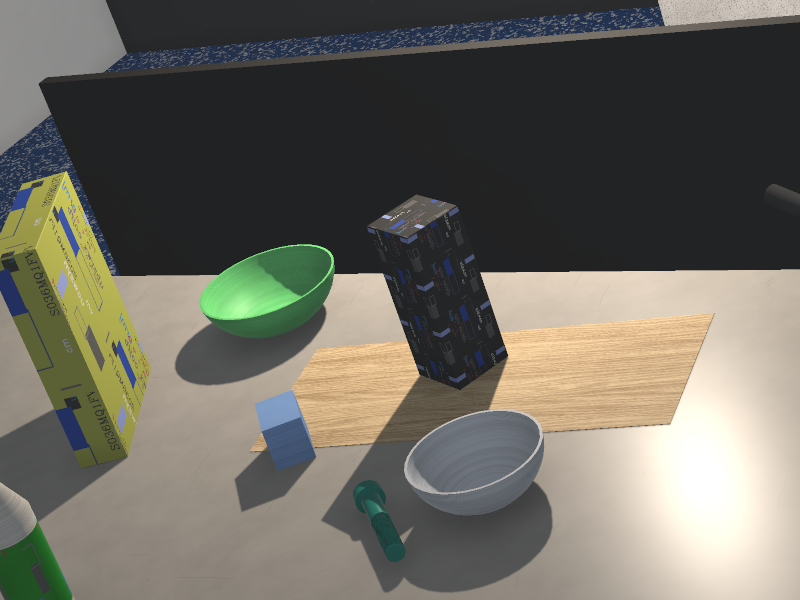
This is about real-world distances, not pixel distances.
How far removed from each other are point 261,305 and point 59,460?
32.8cm

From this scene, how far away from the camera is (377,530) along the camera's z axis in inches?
79.03

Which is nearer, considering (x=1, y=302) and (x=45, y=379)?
(x=45, y=379)

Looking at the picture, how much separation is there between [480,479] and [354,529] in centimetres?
13.4

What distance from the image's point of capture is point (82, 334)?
2291mm

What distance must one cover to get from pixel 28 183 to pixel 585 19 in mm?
2674

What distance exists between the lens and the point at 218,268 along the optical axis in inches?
119.86

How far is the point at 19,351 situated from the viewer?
8.751 ft

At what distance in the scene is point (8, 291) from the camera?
2239 millimetres

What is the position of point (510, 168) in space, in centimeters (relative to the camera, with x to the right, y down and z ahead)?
(14.1, -16.8, 267.4)

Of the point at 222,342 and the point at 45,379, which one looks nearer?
the point at 45,379

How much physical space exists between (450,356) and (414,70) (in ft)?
1.875

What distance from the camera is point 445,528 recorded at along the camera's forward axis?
6.602 feet

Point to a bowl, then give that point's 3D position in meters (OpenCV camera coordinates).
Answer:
(270,291), at (-0.158, -0.010, 2.557)

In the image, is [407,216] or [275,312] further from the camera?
[275,312]

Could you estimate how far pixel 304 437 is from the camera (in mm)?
2193

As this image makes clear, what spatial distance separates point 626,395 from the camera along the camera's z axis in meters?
2.118

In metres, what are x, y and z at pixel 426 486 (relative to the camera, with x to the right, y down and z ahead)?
(0.026, 0.182, 2.044)
